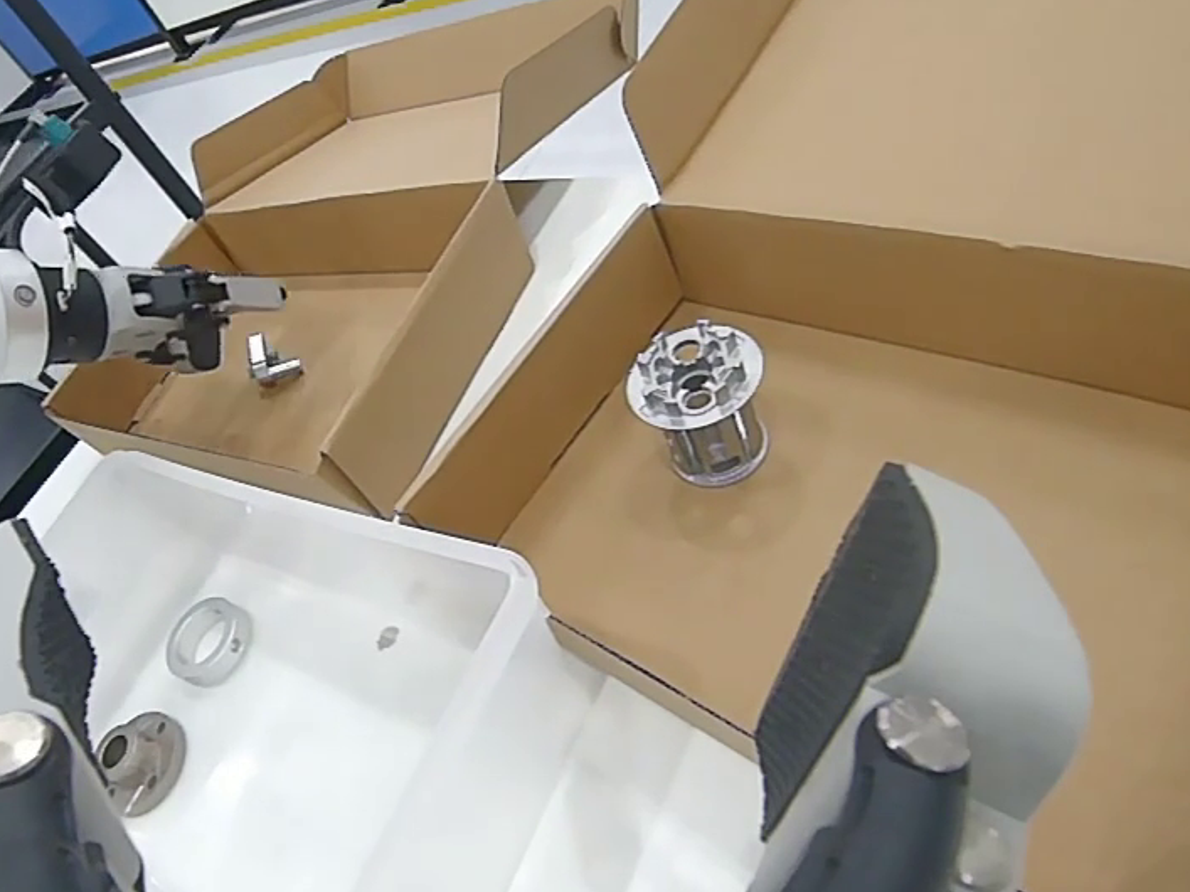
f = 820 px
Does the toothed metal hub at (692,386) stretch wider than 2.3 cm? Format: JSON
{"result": true}

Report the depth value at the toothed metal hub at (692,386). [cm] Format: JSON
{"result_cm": 33.2}

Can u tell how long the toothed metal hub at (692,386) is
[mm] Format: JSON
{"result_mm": 74}

